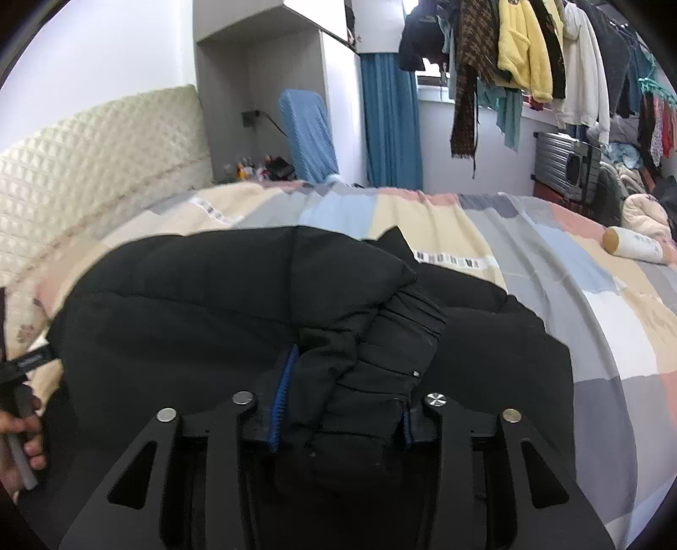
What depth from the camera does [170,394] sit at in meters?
0.112

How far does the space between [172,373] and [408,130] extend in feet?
6.433

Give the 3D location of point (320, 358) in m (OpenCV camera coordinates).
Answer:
(-0.007, 0.035, 0.116)

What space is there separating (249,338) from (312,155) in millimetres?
933

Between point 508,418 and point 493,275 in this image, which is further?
point 493,275

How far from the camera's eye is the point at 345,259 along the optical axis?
0.143 meters

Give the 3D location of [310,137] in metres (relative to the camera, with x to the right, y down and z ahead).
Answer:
(-0.096, -0.553, 0.885)

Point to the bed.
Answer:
(592, 321)

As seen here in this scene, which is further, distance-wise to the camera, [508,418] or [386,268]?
[386,268]

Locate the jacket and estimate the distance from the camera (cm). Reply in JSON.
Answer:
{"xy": [211, 321], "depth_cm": 14.1}

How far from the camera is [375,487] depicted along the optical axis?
0.084 meters

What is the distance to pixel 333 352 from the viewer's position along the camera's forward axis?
0.380 feet

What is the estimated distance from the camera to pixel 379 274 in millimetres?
136

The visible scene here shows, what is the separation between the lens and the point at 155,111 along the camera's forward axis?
0.602 metres

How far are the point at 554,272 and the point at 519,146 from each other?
184.2 cm

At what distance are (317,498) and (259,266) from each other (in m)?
0.129

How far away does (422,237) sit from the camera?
46.1cm

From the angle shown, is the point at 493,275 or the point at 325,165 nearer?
the point at 493,275

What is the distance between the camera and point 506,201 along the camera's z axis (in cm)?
55.0
